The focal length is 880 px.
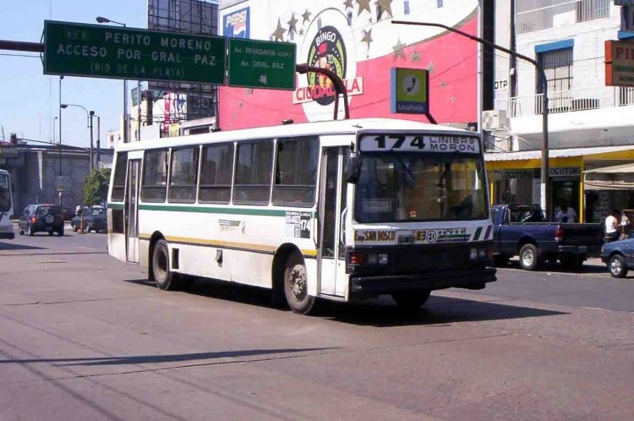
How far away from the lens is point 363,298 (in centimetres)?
1248

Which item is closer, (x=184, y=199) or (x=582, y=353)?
(x=582, y=353)

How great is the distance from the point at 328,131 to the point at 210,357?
433cm

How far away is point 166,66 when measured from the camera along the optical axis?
74.2 ft

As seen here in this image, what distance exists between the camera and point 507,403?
802 cm

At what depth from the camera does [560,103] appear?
33.0 meters

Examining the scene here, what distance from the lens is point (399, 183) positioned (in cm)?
1287

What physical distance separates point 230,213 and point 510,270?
12270mm

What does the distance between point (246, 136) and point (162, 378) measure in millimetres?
6896

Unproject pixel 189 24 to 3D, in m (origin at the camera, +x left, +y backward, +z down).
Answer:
(9.20, -63.56, -13.41)

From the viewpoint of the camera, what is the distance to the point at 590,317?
13.7 m

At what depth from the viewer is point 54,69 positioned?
2100 cm

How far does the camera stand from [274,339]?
38.7ft

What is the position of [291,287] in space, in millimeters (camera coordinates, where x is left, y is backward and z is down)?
(416, -14188, 1234)

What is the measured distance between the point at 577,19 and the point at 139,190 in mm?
20025

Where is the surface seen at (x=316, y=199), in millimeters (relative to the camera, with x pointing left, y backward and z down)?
(6, -13383, -174)

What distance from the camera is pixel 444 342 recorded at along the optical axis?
1130 cm

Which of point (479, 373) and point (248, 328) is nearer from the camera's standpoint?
point (479, 373)

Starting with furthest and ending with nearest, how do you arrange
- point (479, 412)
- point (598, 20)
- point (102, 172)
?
point (102, 172)
point (598, 20)
point (479, 412)

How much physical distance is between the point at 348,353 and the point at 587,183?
20.6 metres

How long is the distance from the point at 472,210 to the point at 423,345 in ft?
10.2

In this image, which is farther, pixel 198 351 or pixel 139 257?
pixel 139 257

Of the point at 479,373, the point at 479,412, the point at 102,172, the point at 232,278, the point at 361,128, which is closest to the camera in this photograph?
the point at 479,412
